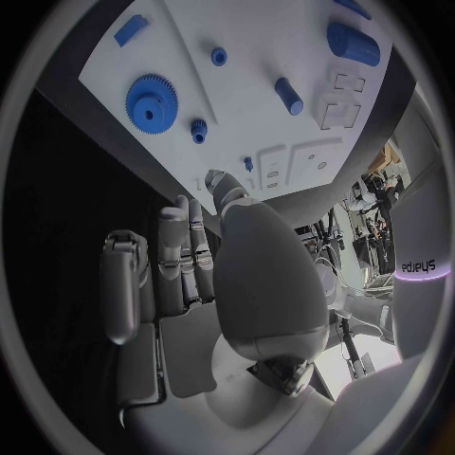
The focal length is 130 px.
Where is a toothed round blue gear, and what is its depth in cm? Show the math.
Location: (199, 130)
Edge pixels: (199, 119), (199, 143)
Span in the image = 143 − 119 = 24 px
Physical span ≈ 2.5 cm
Distance from the camera = focal length × physical span / span in the image = 130 × 2.5 / 24 = 13.5 cm
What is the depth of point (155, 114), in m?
0.103
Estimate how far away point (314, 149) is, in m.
0.182
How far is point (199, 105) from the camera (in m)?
0.124
